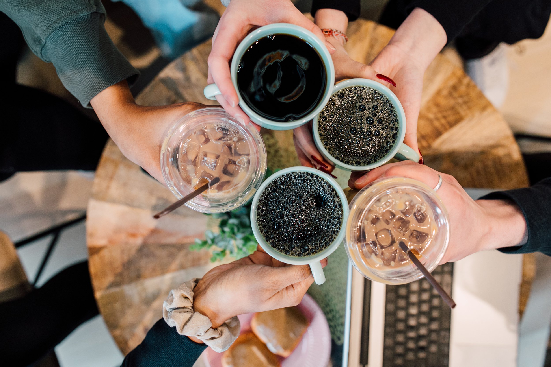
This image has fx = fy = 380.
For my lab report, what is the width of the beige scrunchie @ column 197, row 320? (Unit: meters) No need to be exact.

0.08 metres

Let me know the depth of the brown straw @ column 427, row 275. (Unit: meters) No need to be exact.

0.33 metres

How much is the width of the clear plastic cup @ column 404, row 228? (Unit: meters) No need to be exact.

0.10 metres

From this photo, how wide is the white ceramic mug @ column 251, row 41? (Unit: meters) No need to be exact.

0.10 metres

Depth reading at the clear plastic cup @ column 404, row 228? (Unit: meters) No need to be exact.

0.38 metres

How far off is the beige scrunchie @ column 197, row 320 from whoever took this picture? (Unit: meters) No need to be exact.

0.40 metres

